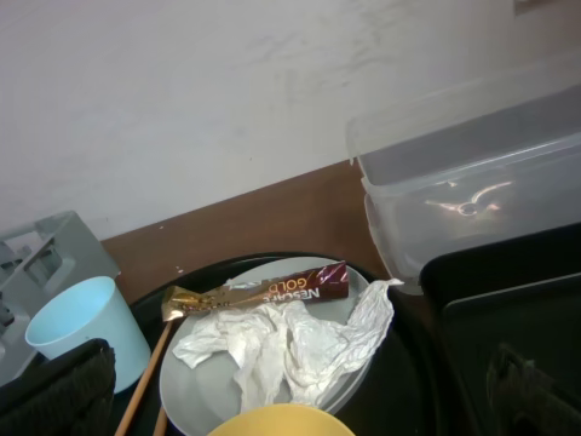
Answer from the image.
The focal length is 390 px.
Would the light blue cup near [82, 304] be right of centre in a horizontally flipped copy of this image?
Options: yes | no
yes

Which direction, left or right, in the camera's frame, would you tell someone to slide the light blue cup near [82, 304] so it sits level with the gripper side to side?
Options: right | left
right

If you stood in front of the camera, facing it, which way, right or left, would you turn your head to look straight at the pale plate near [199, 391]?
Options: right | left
right

